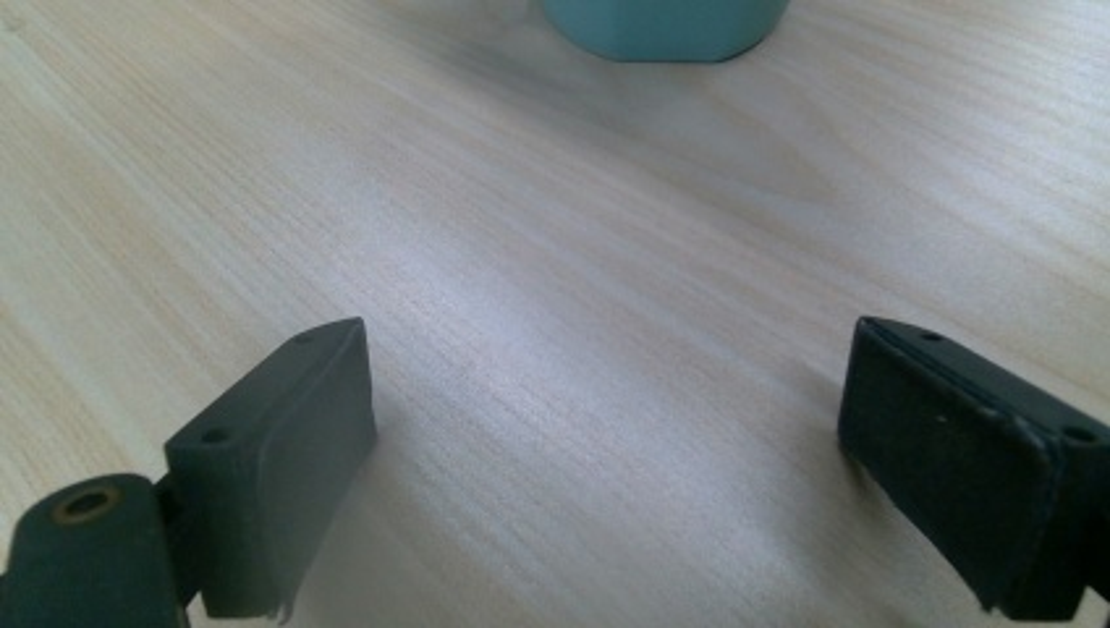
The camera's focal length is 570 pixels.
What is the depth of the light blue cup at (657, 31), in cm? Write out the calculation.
Real size ≈ 5.3 cm
Opposite edges: (564, 31), (768, 31)
Apparent size = 768 − 564 = 204 px
Distance = focal length × real size / apparent size = 570 × 5.3 / 204 = 14.8 cm
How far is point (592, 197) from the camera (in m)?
0.13
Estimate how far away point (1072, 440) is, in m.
0.06
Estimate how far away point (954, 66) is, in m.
0.15
